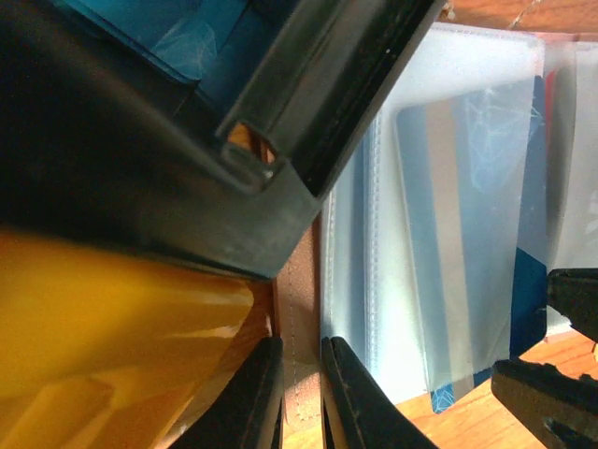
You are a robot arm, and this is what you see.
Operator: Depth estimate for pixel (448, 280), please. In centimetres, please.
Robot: 9.6 centimeters
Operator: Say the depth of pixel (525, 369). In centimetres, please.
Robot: 9.2 centimeters
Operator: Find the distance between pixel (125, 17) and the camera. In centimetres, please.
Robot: 6.8 centimeters
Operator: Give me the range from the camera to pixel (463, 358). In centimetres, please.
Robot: 10.3 centimeters
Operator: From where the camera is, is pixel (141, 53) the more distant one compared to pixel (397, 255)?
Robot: No
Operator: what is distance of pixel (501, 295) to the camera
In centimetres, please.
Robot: 10.6 centimeters
